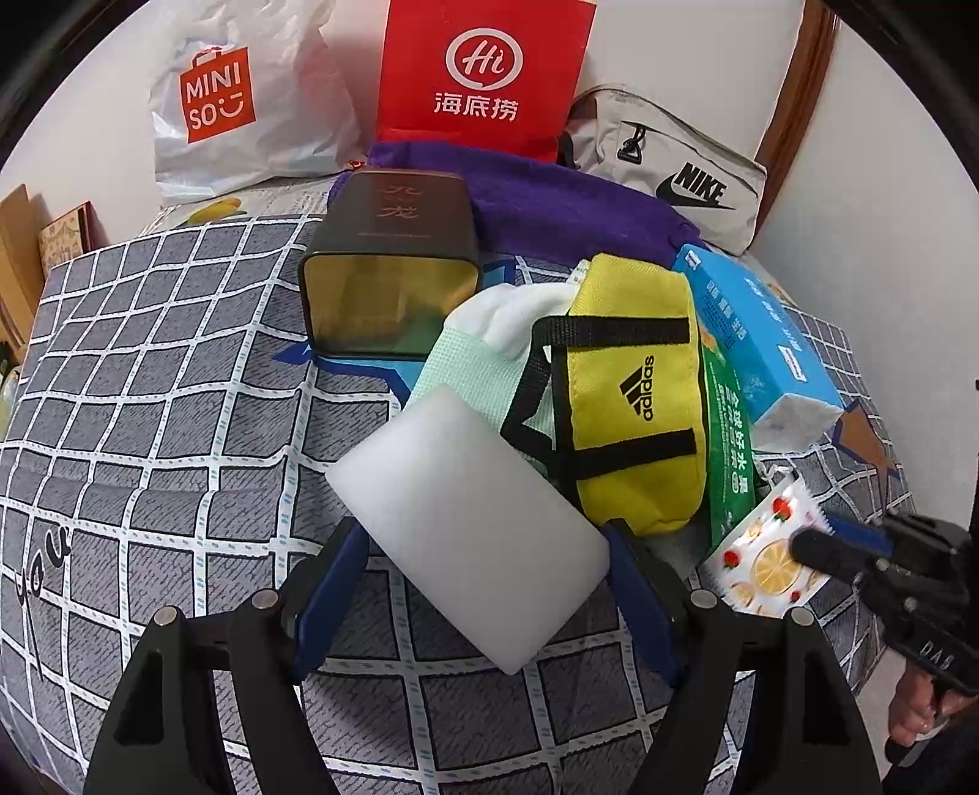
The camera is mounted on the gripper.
Does sliding the white sponge block at <484, 536> across to the purple towel at <542, 213> bring it closer to the camera or take it farther from the camera?
Farther
For moving the purple towel at <542, 213> to the white sponge block at <484, 536>, state the direction in the image: up or down.
Down
Based on the image, is the white sponge block at <484, 536> more than 0.025 metres across? (yes/no)
Yes
